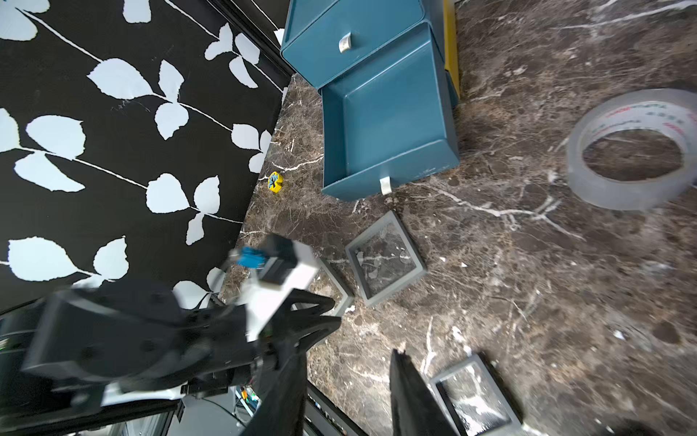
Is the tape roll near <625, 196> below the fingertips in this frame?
no

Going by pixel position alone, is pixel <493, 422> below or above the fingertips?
below

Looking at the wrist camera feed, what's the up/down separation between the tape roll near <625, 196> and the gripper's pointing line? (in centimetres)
up by 0.8

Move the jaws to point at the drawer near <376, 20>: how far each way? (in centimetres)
right by 3.4; up by 16.1

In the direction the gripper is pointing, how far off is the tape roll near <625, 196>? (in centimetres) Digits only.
15.6

